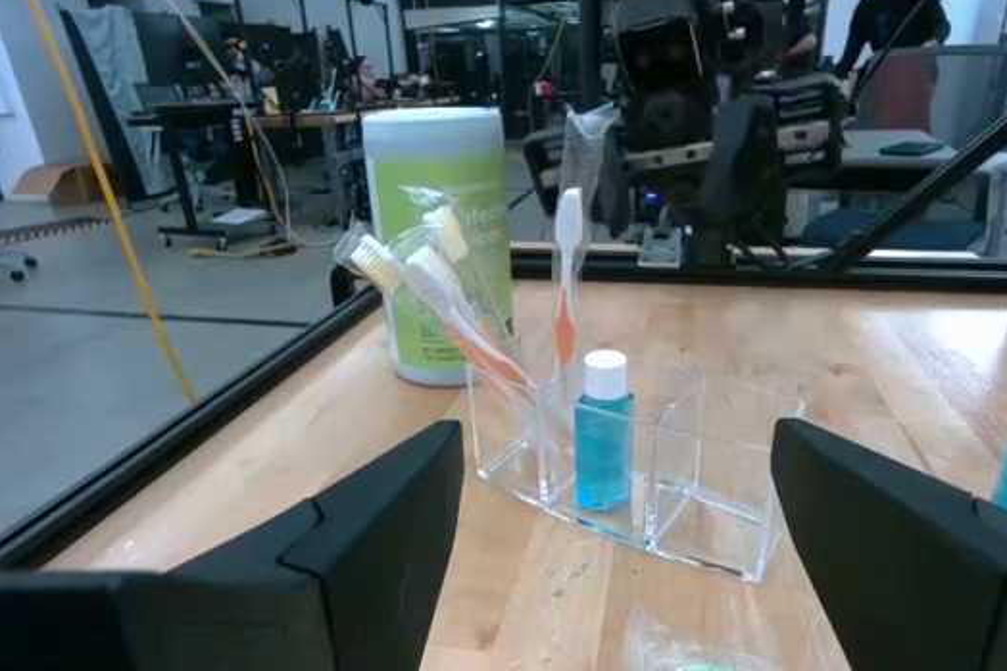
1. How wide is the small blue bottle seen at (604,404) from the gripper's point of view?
Best guess: 3.0 centimeters.
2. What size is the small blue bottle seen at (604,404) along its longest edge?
9.0 centimeters or so.
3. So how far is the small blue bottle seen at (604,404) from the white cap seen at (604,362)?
Roughly 2.2 centimeters in a straight line.
